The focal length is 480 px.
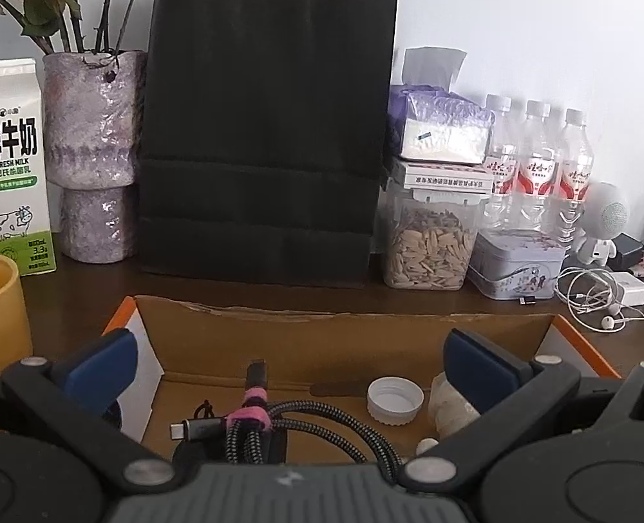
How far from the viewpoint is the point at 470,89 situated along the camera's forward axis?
0.579m

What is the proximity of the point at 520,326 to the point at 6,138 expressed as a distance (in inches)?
19.89

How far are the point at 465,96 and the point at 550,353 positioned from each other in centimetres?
37.0

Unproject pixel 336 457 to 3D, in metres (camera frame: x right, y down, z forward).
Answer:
(0.011, 0.130, 0.300)

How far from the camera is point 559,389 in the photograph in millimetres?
85

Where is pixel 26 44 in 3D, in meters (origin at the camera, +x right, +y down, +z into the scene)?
(-0.394, -0.282, 0.505)

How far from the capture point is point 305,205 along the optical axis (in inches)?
19.87

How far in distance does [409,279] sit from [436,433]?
242 mm

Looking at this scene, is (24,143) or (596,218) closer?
(24,143)

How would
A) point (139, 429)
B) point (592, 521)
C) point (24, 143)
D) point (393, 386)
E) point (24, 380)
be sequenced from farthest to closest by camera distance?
point (24, 143) > point (393, 386) > point (139, 429) > point (24, 380) > point (592, 521)

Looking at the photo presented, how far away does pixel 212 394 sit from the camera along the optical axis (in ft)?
1.123

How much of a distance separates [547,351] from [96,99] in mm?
485

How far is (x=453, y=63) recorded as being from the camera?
0.448 metres

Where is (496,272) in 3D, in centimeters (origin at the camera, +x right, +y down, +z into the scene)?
(20.2, 1.6, 53.3)

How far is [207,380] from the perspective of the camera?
1.153 ft

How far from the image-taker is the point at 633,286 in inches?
21.19

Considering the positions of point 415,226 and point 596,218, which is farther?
point 596,218

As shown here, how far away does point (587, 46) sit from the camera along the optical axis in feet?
1.848

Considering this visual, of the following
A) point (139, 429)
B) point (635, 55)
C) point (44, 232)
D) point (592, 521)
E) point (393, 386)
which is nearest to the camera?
point (592, 521)

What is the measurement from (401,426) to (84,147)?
0.404 meters

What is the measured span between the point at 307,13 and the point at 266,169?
0.551 ft

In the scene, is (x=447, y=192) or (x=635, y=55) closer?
(x=447, y=192)

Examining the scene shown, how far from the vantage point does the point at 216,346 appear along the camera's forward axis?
0.343 metres
